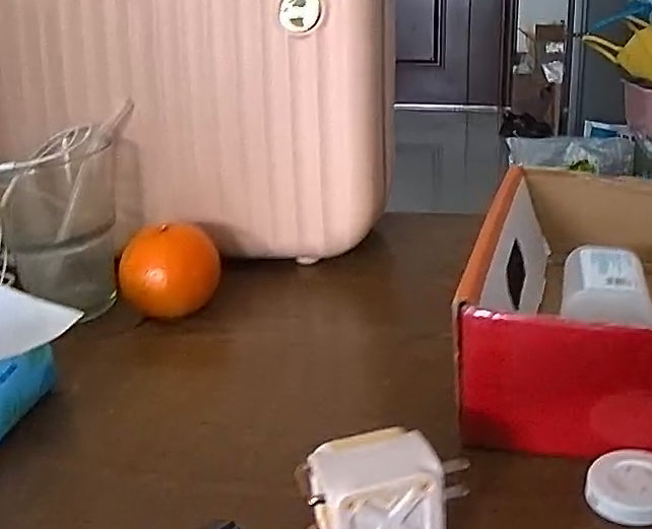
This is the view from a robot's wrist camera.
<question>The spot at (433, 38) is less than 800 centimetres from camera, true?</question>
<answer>yes</answer>
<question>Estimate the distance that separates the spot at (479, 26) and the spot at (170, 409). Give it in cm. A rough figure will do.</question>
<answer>451 centimetres or so.</answer>
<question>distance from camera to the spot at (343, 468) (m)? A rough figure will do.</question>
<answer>Close to 0.26 metres.</answer>
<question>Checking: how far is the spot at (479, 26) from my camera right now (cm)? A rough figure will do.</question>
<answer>Maybe 449 centimetres.</answer>
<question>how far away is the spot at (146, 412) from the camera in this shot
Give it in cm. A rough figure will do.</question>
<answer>The spot at (146, 412) sits about 38 centimetres away.</answer>
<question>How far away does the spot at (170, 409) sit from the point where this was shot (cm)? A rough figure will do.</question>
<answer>Roughly 38 centimetres.</answer>
